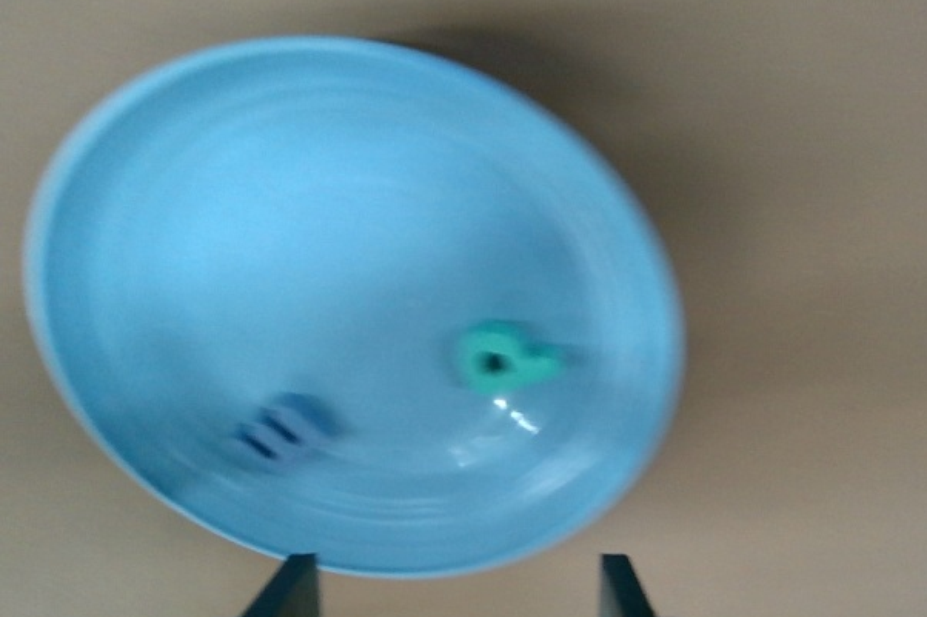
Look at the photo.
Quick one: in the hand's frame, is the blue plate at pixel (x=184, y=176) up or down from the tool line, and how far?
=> 11.2 cm up.
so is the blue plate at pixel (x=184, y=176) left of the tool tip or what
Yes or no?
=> Yes.
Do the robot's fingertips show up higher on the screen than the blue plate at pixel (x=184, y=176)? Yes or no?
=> No.
